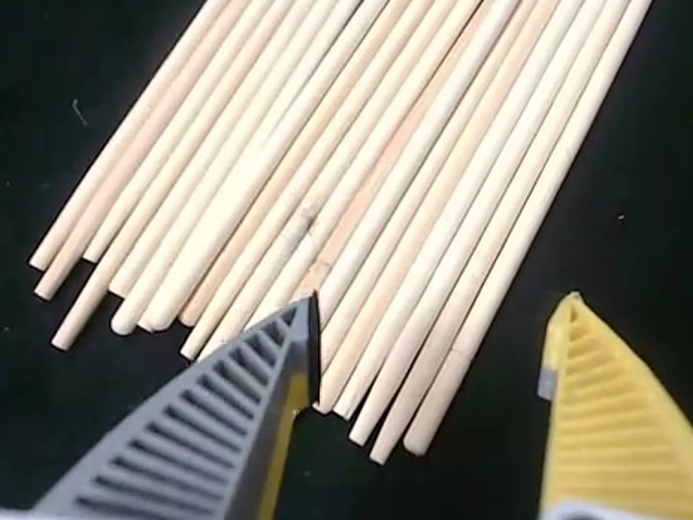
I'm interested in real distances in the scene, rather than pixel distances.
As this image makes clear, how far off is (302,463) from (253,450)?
0.062m

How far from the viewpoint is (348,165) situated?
0.169 meters

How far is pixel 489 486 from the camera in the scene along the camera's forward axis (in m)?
0.149

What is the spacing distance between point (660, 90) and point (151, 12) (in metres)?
0.140

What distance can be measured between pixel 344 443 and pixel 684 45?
0.439ft

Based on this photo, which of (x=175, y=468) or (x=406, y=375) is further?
(x=406, y=375)

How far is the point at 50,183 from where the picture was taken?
0.575 ft

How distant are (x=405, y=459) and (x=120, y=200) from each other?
0.305 ft

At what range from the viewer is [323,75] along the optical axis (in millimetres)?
177

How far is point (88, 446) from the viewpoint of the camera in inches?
6.17

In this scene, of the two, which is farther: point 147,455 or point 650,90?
point 650,90

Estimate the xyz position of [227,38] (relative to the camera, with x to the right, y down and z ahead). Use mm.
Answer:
(-33, -61, 182)

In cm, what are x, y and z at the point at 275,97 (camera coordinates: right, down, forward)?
(-1.9, -4.3, 17.6)

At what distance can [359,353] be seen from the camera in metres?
0.156

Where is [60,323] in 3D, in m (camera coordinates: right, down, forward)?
(-0.069, 0.015, 0.165)

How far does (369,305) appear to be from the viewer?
15.9cm

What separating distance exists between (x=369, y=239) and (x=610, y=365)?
0.219ft

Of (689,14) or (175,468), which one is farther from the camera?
(689,14)

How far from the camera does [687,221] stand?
0.534ft

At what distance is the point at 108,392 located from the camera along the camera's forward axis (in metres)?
0.160
